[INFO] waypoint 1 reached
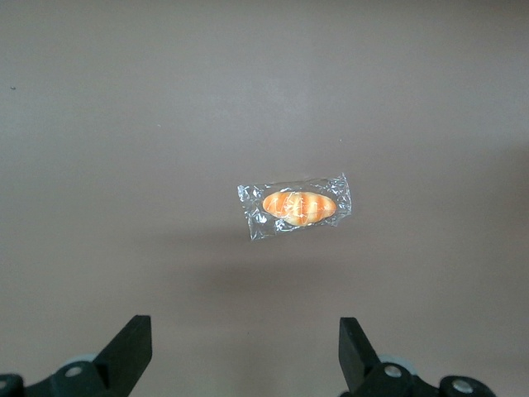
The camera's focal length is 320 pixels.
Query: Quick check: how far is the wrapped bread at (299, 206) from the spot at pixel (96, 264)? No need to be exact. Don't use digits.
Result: sixteen inches
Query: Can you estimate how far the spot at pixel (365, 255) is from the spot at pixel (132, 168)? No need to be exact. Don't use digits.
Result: eighteen inches
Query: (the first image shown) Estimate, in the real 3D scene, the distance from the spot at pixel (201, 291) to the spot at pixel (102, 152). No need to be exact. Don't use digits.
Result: thirteen inches
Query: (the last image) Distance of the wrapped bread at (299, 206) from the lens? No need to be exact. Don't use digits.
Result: twenty-three inches
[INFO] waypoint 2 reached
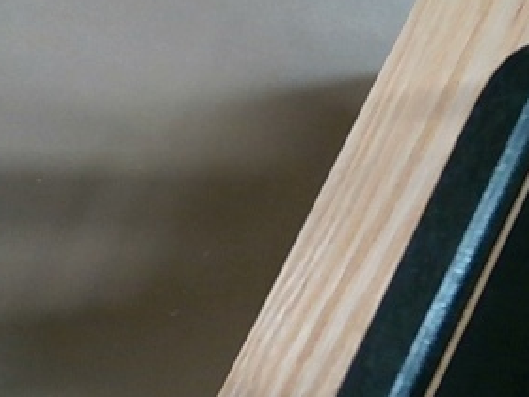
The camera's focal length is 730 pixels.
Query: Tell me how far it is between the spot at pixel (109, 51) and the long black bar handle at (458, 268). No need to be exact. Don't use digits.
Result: ten inches
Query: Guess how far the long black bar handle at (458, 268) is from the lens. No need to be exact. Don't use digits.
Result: five inches
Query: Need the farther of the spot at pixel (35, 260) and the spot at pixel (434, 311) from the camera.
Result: the spot at pixel (35, 260)
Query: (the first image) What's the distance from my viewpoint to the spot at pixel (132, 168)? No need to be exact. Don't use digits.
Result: twenty-three inches
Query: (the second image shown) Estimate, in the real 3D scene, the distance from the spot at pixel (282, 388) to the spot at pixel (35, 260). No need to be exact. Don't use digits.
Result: seven inches
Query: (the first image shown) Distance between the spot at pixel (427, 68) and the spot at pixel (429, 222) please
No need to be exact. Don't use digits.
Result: eleven inches
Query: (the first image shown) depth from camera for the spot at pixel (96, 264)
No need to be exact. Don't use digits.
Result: twenty-four inches
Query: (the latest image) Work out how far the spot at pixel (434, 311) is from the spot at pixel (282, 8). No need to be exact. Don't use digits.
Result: eleven inches
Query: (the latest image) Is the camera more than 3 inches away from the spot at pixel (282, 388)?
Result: yes
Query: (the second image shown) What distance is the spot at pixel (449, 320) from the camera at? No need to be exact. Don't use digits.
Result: five inches
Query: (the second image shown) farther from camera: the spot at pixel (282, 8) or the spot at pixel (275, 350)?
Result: the spot at pixel (282, 8)
